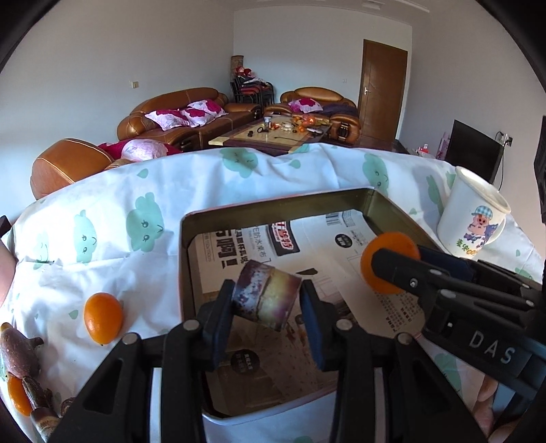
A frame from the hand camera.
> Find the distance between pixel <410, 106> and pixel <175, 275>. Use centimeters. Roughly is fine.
Estimated: 440 centimeters.
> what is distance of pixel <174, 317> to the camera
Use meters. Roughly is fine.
The camera is 0.14 meters from pixel <174, 317>.
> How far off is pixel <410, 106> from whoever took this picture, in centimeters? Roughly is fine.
Approximately 265 centimeters.
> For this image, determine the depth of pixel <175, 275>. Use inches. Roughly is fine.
Maybe 7 inches.
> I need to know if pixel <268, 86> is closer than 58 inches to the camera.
No.
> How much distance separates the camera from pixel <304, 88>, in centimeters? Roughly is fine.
309 centimeters, roughly.
